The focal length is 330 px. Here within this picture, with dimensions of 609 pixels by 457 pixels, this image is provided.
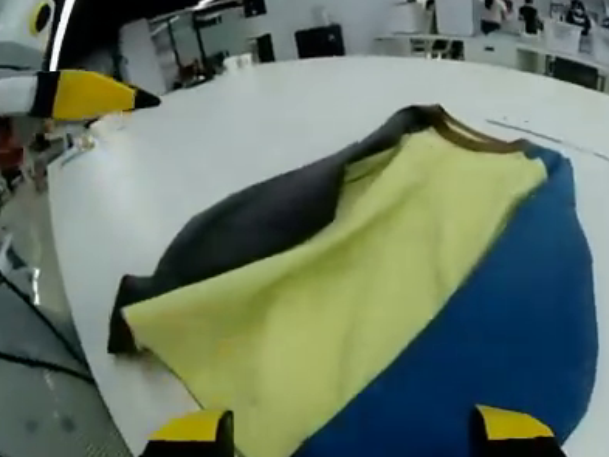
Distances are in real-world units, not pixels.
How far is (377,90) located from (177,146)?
429mm

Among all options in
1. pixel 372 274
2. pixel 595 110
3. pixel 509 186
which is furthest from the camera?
pixel 595 110

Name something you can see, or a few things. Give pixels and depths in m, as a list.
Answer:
- garment [389, 316]: 0.186 m

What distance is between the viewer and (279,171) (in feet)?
1.31

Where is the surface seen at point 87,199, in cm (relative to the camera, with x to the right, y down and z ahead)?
(-42.8, -7.1, 54.3)

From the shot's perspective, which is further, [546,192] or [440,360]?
[546,192]

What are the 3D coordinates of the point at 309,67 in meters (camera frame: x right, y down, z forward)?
(-0.001, -0.598, 1.115)

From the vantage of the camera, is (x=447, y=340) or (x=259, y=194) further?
(x=259, y=194)

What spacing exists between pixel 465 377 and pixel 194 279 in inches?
7.66

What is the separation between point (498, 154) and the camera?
0.33 meters

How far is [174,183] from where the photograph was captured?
0.46m

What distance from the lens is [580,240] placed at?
7.18 inches

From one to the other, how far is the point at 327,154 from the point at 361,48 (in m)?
2.73

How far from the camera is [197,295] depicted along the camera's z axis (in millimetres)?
193

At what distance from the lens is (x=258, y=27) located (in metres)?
3.15

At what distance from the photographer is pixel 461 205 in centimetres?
25.6

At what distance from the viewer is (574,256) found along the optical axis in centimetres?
17.4

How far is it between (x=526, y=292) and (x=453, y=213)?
101mm
